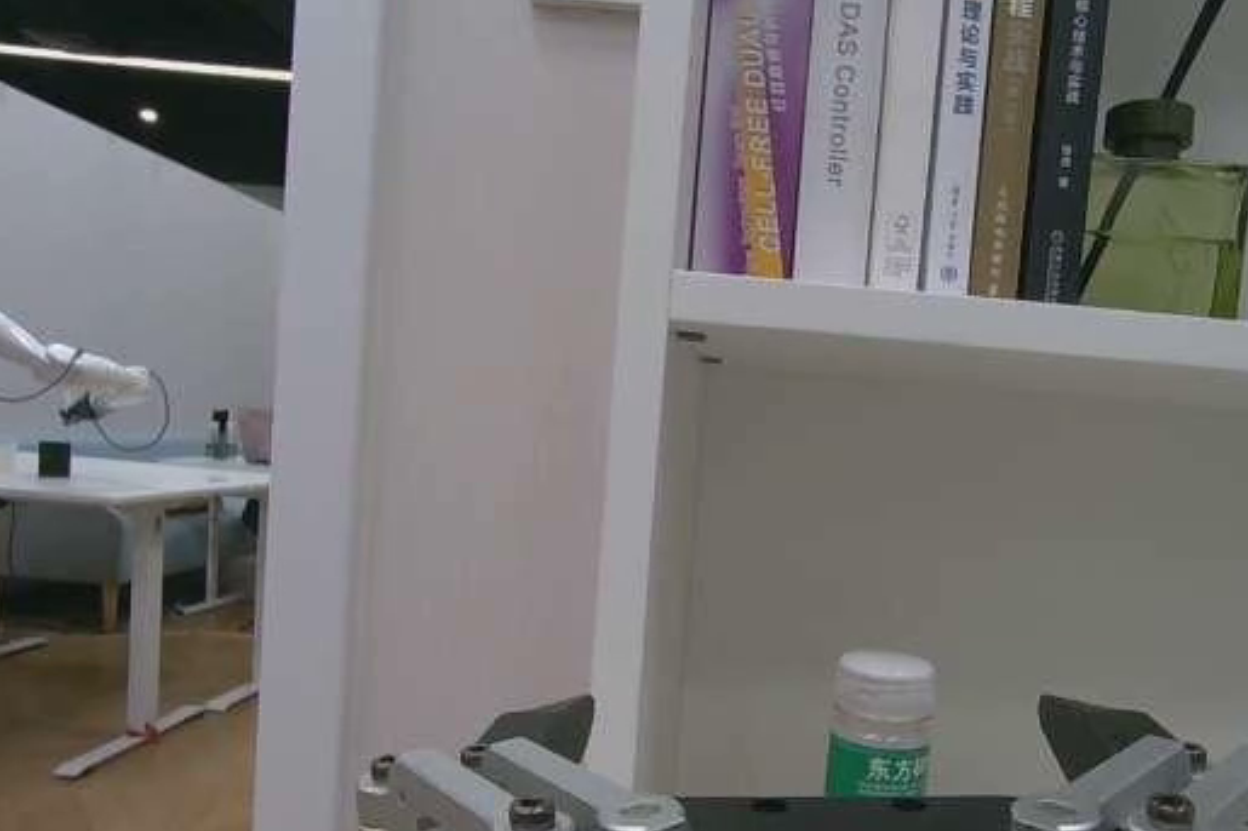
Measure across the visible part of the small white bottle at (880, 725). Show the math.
Actual size ~ 3.8 cm
Edges: (831, 723), (930, 729)
Size in the image = sqrt((930 - 831)**2 + (729 - 723)**2) = 99 px
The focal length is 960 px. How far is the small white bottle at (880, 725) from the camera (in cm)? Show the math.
Distance from the camera = focal length * actual size / size in the image = 960 * 3.8 / 99 = 36.8 cm
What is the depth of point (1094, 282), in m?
0.457
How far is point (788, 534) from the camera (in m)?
0.581
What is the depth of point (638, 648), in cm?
34.5
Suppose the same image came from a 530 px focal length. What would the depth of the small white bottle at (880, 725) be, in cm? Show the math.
Distance from the camera = focal length * actual size / size in the image = 530 * 3.8 / 99 = 20.3 cm
